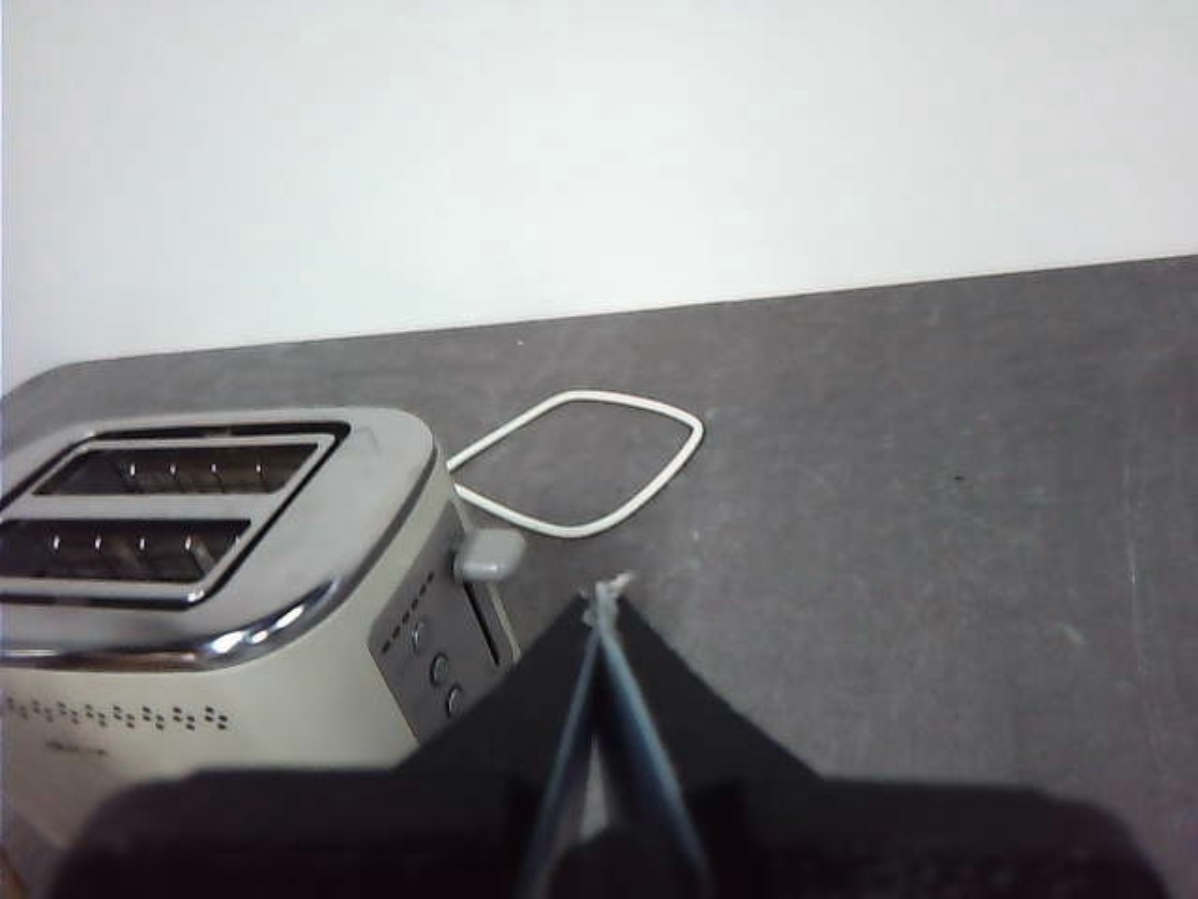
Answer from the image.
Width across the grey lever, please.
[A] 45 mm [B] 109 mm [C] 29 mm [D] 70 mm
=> [C]
